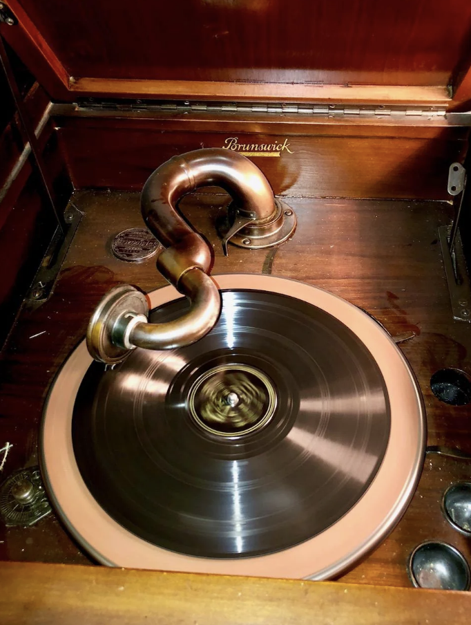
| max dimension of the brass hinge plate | 35cm |
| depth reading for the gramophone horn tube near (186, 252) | 71cm |
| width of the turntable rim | 29cm |
